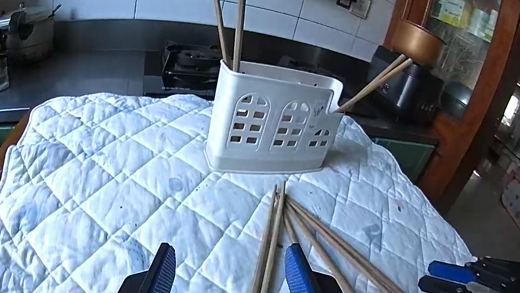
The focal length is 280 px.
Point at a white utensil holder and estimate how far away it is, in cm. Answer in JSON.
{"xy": [276, 120], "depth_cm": 35.7}
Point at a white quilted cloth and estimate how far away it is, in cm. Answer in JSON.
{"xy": [104, 177], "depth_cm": 33.4}
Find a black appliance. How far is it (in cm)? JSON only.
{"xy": [412, 93], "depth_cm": 82.9}
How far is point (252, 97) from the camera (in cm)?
32.9
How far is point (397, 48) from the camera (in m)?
0.870
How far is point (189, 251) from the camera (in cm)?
27.4
